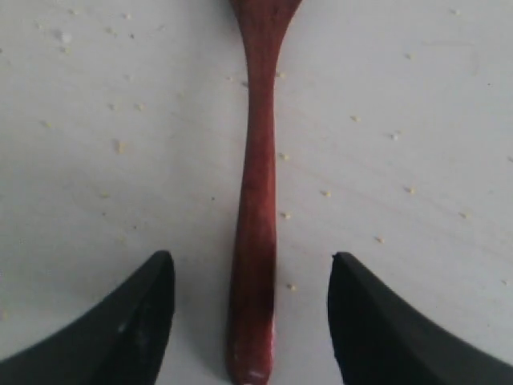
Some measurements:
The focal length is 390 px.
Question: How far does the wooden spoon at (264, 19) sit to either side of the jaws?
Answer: 0.005m right

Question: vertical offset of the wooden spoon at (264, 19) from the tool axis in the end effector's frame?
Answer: 0.075m up

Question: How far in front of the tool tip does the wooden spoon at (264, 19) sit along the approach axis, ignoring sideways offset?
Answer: 0.052m

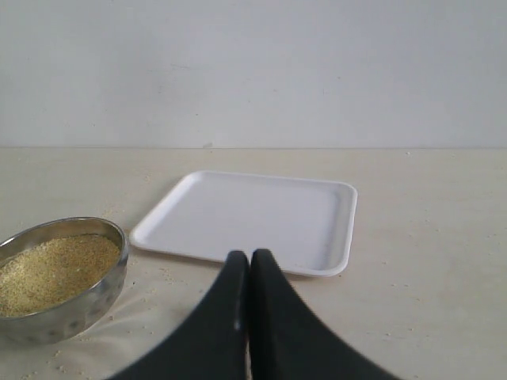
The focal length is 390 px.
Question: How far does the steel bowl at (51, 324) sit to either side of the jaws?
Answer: 0.157m left

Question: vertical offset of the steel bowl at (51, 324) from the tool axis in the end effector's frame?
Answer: 0.151m down

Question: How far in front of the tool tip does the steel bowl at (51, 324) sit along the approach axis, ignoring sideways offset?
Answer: 0.152m

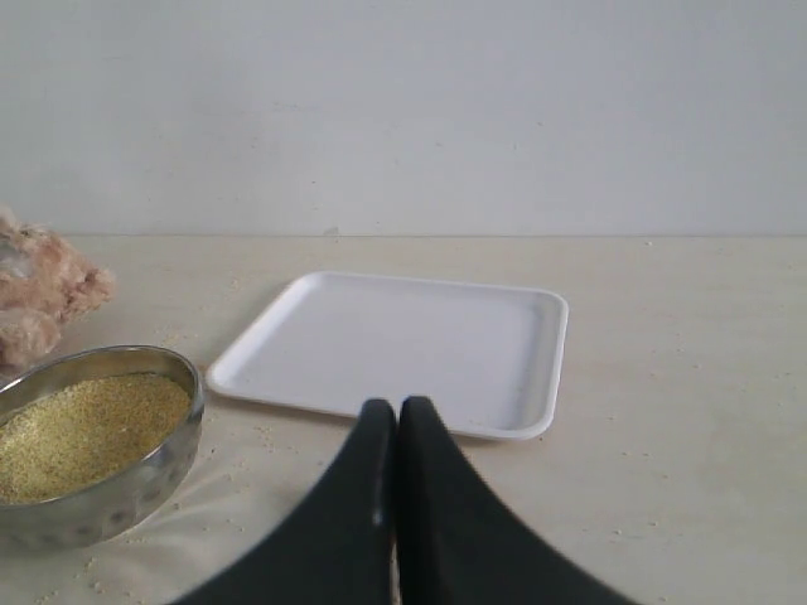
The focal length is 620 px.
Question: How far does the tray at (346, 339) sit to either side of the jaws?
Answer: 0.042m left

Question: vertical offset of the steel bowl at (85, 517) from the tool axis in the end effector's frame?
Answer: 0.151m down

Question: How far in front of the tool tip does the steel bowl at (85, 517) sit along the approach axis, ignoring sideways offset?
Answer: 0.153m

